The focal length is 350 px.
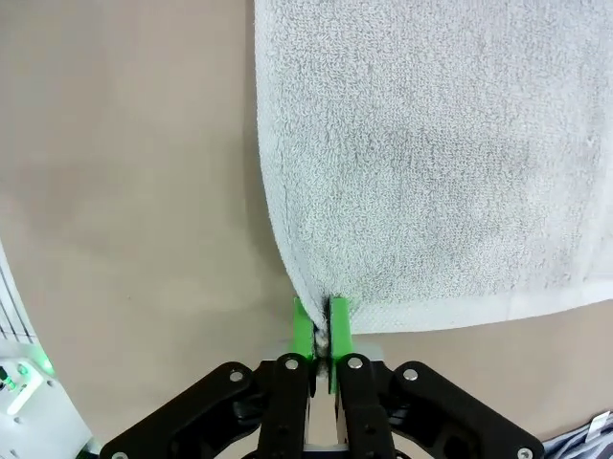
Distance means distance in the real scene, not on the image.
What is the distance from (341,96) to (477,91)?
0.191 feet

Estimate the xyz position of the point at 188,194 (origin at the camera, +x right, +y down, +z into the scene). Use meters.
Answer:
(-0.050, -0.018, 0.138)

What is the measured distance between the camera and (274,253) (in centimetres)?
14.9

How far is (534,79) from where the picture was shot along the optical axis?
12.1cm

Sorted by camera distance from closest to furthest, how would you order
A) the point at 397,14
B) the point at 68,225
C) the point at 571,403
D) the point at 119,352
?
1. the point at 397,14
2. the point at 68,225
3. the point at 119,352
4. the point at 571,403

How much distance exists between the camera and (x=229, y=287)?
0.508 feet

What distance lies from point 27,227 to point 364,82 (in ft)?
0.583

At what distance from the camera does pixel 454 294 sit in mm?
160

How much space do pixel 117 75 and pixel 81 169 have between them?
0.045 metres

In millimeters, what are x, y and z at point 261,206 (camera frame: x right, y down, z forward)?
(-19, -13, 141)

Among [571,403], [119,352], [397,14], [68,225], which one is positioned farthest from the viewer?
[571,403]

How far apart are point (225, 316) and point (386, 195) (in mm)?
93

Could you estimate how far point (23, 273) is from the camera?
5.90 inches

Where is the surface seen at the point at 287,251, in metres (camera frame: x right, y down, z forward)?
(-0.008, 0.006, 0.144)

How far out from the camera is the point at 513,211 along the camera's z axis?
0.145 meters

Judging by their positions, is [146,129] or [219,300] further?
[219,300]

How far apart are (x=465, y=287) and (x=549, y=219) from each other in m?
0.057

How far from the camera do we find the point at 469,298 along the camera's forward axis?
162 millimetres

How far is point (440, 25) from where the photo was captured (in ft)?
0.374

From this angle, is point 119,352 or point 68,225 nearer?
point 68,225

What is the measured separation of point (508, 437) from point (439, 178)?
10.3 centimetres

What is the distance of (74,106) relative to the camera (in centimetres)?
12.0

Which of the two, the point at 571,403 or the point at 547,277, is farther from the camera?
the point at 571,403
